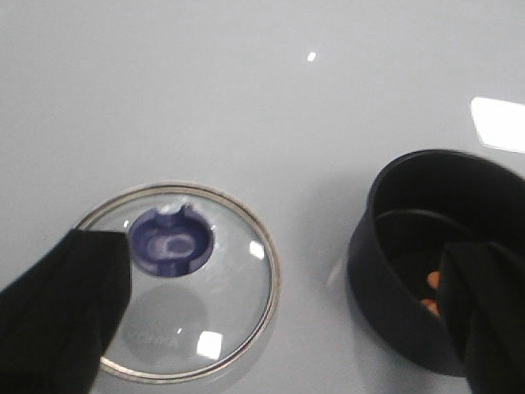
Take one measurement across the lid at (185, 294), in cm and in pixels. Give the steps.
Physical size ≈ 16.8 cm
Opposite edges: (166, 183), (200, 376)
Size in the image = √((200 - 166)² + (376 - 183)²) = 196 px
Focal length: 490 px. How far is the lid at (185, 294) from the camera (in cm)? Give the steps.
Depth = focal length × physical size / size in the image = 490 × 16.8 / 196 = 42.0 cm
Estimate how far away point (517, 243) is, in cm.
41.4
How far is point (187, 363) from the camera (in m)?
0.35
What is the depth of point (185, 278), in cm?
39.1
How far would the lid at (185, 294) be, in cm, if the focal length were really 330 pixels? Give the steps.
Depth = focal length × physical size / size in the image = 330 × 16.8 / 196 = 28.3 cm
